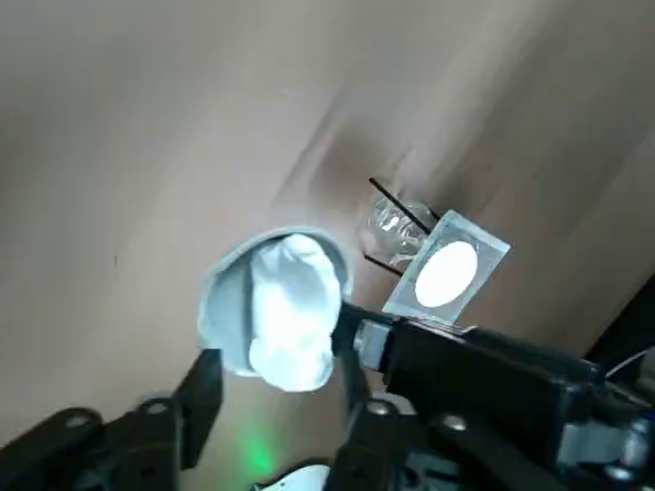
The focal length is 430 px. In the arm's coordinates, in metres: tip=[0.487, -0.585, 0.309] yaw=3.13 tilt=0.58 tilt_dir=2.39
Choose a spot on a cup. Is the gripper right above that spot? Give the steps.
Cup: at (220, 282)
Going straight down, the gripper lands at: (251, 316)
Offset right in the image: about -0.008 m
Offset up in the image: about 0.011 m
Image right, in the arm's axes = (cos(yaw), sin(yaw)) = (cos(3.13), sin(3.13)) = (-1.000, 0.012)
Image up, in the arm's axes = (-sin(yaw), cos(yaw)) = (-0.012, -1.000)
Move = offset right * image right + offset up * image up = -0.008 * (-1.000, 0.012) + 0.011 * (-0.012, -1.000) = (0.008, -0.011) m
New position = tip + move = (0.487, -0.585) + (0.008, -0.011) = (0.495, -0.596) m
Distance to move = sqrt(0.008^2 + (-0.011)^2) = 0.014 m
Lined up (within 0.02 m)? 0.014 < 0.02, so yes
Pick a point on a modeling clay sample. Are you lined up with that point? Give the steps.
Modeling clay sample: at (293, 311)
Going straight down, the gripper lands at: (251, 316)
Offset right in the image: about 0.015 m
Offset up in the image: about 0.006 m
Image right, in the arm's axes = (cos(yaw), sin(yaw)) = (cos(3.13), sin(3.13)) = (-1.000, 0.012)
Image up, in the arm's axes = (-sin(yaw), cos(yaw)) = (-0.012, -1.000)
Move = offset right * image right + offset up * image up = 0.015 * (-1.000, 0.012) + 0.006 * (-0.012, -1.000) = (-0.015, -0.006) m
New position = tip + move = (0.487, -0.585) + (-0.015, -0.006) = (0.472, -0.591) m
Distance to move = sqrt((-0.015)^2 + (-0.006)^2) = 0.016 m
Lined up (within 0.02 m)? 0.016 < 0.02, so yes
